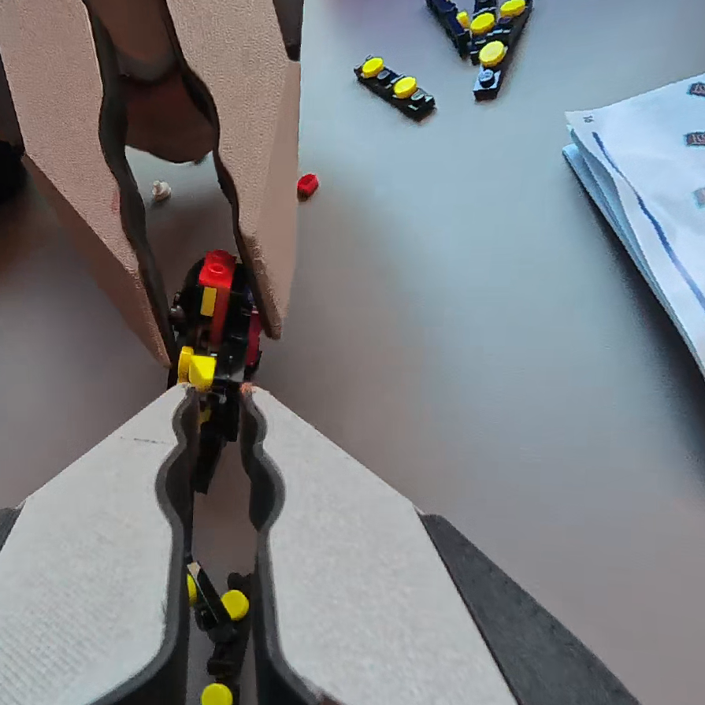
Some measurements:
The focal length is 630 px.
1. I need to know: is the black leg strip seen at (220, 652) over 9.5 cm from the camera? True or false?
true
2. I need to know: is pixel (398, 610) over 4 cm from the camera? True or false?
true
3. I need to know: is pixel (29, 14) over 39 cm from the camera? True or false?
false
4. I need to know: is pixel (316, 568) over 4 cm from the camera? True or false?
true
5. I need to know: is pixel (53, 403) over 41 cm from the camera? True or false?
false
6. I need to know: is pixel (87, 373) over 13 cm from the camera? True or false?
true
